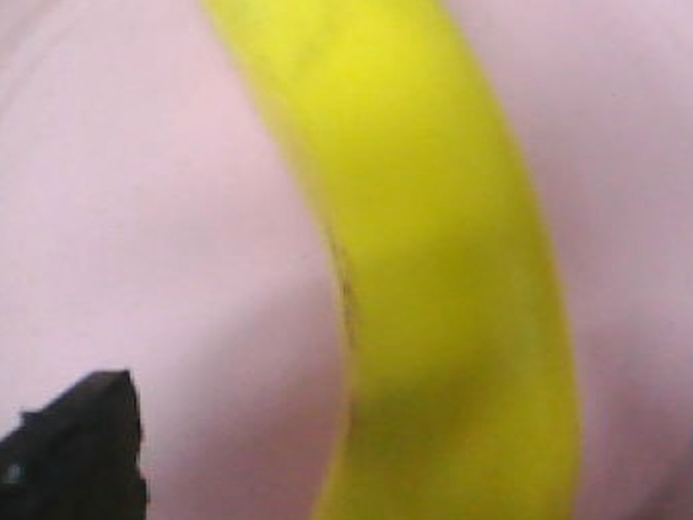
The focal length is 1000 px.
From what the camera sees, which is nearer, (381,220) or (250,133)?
(381,220)

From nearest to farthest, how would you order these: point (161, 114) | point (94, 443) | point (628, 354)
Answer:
point (94, 443), point (628, 354), point (161, 114)

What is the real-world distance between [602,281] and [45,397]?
10.4 cm

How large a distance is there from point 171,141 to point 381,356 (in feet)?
0.253

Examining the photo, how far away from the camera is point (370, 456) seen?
14.2 centimetres

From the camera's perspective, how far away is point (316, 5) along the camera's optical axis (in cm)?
15.3

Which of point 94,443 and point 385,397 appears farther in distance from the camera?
point 385,397

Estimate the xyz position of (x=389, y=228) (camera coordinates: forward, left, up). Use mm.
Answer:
(147, -6, 5)

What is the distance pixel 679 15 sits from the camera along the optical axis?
0.632ft

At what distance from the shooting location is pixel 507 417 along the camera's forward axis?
0.138m

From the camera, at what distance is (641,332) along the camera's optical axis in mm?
181

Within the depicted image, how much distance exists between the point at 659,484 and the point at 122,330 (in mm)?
100

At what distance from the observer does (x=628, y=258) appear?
0.185 meters

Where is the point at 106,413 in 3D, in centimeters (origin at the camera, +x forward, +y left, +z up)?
(10.6, 2.4, -1.5)

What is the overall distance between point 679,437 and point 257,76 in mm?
96

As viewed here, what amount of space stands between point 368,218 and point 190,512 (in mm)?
66

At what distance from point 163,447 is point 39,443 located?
9.1cm

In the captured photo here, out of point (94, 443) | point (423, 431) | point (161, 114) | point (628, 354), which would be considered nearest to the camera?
point (94, 443)

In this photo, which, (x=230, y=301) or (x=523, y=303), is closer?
(x=523, y=303)

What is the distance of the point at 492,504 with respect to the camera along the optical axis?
13.5cm

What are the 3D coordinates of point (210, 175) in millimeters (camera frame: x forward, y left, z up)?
(197, 27, 17)

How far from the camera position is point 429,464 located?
137 millimetres

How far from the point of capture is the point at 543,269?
5.82 inches
